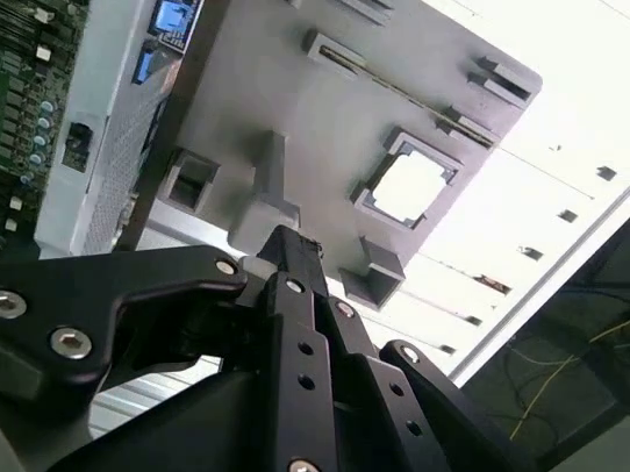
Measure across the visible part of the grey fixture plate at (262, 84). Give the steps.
True size: about 21.2 cm
Edge pixels: (207, 64), (468, 180)
Size in pixels = sqrt((468 - 207)^2 + (180 - 64)^2) = 286 px
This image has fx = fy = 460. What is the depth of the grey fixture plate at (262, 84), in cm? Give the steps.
Depth = focal length * true size / size in pixels = 460 * 21.2 / 286 = 34.1 cm
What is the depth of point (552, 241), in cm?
38.4
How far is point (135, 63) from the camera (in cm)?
18.1
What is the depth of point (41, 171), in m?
0.349
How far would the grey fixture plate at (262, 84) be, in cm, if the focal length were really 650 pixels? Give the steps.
Depth = focal length * true size / size in pixels = 650 * 21.2 / 286 = 48.2 cm
